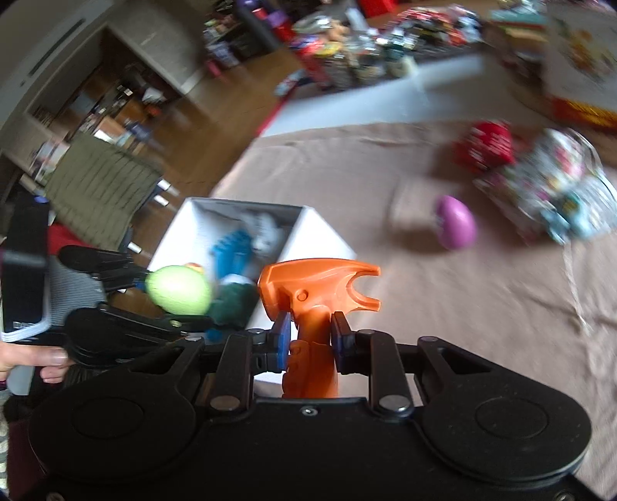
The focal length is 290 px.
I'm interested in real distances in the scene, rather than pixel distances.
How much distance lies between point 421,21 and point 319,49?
0.269 m

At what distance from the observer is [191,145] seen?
212.3cm

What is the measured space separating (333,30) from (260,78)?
1.756 m

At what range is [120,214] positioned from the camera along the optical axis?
1.471 metres

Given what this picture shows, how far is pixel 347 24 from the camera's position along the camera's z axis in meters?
0.630

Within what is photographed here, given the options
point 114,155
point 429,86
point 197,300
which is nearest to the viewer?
point 197,300

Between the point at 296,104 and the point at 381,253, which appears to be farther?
the point at 296,104

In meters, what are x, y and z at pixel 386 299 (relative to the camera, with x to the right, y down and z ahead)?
(0.091, 0.056, 0.338)

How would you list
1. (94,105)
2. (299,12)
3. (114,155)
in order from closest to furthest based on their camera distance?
(114,155)
(299,12)
(94,105)

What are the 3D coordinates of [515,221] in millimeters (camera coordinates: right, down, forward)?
(233, -36, 268)

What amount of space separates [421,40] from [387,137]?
0.322m

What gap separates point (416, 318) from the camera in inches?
12.06

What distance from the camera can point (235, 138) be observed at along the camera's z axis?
1609 millimetres

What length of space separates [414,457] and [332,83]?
768mm

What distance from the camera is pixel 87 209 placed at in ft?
4.256

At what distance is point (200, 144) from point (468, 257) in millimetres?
2138

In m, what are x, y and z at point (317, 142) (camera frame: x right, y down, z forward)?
(0.012, -0.234, 0.574)

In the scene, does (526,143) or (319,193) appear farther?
(319,193)

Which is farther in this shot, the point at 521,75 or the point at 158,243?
the point at 158,243

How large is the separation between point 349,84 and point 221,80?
3.100 m

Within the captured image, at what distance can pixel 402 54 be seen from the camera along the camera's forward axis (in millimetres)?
485

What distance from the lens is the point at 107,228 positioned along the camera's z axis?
1.393 metres

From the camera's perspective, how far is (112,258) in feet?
0.741
